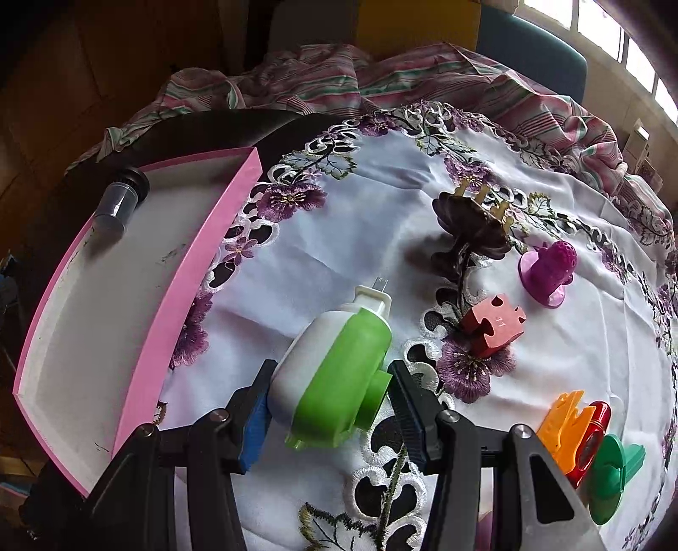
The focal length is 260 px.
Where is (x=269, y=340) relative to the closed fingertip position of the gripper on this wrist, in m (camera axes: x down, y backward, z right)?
(-0.011, -0.016, -0.038)

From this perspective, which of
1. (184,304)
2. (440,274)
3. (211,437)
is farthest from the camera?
(440,274)

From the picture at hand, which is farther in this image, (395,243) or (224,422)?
(395,243)

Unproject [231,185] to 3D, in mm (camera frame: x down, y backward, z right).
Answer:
(-84, -174, -77)

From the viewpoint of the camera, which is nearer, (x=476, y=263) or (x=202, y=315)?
(x=202, y=315)

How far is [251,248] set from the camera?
0.18 m

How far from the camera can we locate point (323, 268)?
173 mm

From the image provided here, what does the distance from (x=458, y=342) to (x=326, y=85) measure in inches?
21.81

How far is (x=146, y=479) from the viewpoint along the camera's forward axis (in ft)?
0.14

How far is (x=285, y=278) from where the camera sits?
0.552 feet

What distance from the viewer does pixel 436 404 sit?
0.265ft

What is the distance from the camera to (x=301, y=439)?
0.09 meters

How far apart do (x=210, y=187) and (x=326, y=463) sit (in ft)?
0.82

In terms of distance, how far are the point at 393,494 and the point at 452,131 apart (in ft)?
1.33

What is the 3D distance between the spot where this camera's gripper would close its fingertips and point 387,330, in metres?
0.04

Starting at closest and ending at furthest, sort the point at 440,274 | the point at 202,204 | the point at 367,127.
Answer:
1. the point at 440,274
2. the point at 202,204
3. the point at 367,127

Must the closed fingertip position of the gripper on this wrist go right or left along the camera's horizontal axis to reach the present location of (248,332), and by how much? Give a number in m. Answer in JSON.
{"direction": "left", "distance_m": 0.051}

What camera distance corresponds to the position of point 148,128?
0.41 metres

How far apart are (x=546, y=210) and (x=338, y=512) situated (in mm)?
341

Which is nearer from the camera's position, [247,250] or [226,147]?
[247,250]

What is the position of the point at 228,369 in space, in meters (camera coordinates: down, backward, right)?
(0.041, -0.135, -0.059)

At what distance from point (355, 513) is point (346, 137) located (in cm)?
34.7

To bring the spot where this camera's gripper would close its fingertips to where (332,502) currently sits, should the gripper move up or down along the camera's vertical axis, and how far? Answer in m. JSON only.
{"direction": "down", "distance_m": 0.067}

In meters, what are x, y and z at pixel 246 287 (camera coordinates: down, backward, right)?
(-0.006, -0.163, -0.056)

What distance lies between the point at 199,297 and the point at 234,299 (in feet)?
0.09

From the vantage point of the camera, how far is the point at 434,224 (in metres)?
0.20

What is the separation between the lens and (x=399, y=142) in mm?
264
